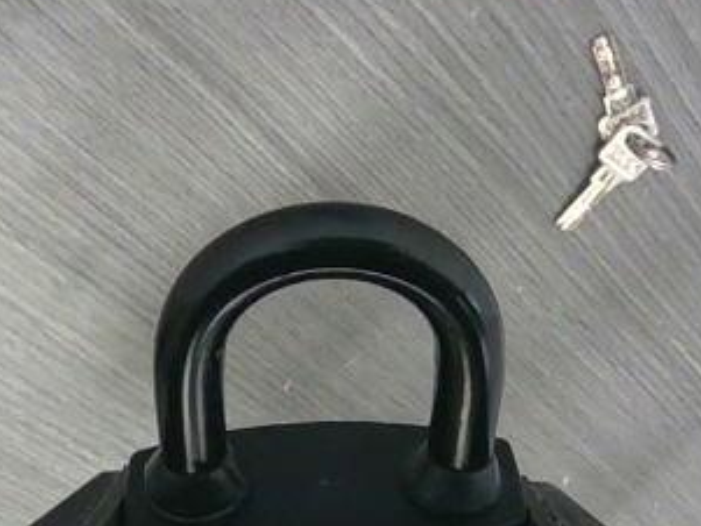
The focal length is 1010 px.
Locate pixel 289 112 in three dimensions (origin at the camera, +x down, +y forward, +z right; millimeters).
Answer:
(-41, 288, -17)

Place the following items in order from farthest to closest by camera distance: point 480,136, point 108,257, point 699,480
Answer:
point 699,480 > point 480,136 > point 108,257

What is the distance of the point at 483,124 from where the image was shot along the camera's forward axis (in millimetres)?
312

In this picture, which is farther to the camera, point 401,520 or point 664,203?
point 664,203

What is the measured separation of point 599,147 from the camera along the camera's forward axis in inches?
13.06

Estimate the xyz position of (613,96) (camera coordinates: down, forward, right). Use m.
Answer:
(-0.051, 0.322, 0.082)

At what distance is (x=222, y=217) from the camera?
29.5cm

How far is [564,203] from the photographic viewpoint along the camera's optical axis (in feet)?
1.104

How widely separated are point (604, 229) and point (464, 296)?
244 mm

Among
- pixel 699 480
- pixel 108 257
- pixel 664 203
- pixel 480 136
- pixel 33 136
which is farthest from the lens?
pixel 699 480

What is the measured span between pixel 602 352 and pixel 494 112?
0.112 m

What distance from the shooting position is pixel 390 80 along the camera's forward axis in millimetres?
295

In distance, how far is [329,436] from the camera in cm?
13.8

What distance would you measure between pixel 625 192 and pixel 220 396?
24.8 centimetres

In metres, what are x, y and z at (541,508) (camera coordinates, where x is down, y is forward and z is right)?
(0.031, 0.126, 0.024)

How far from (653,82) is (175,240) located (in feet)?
0.519

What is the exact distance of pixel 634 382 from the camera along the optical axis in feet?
1.273

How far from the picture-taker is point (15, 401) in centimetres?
29.7

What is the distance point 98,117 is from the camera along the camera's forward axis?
269 mm

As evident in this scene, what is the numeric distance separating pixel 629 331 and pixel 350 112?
0.147 meters

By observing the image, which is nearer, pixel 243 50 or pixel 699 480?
pixel 243 50

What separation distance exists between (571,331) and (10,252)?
19.5 cm

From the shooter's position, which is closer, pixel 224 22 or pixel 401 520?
pixel 401 520
